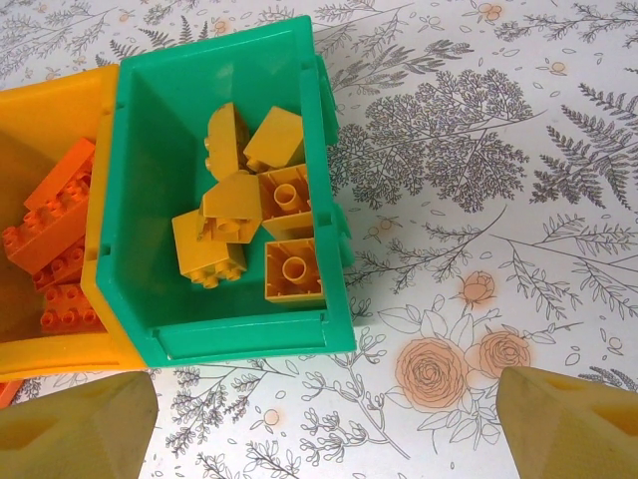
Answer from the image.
Q1. Please say if the green bin located at <250, 340> is on the left or right of the tool.
A1. left

Q2. How far must the end effector move forward until its tips are level with the green bin located at <250, 340>? Give it in m. Digits only.
A2. 0.097

